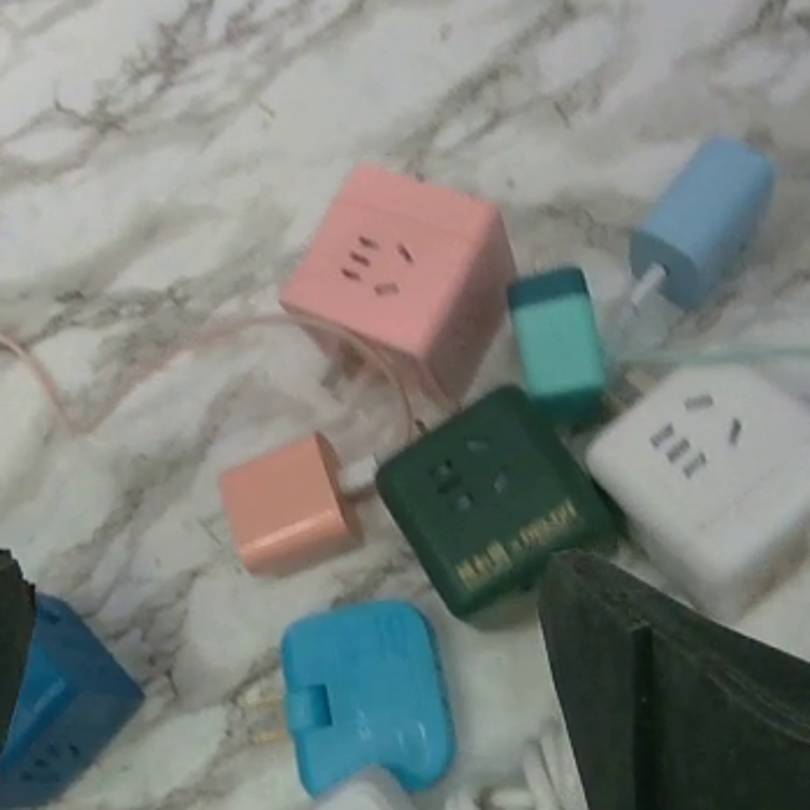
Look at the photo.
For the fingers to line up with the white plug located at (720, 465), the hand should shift 11.9 centimetres to the right.
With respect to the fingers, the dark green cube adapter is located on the right.
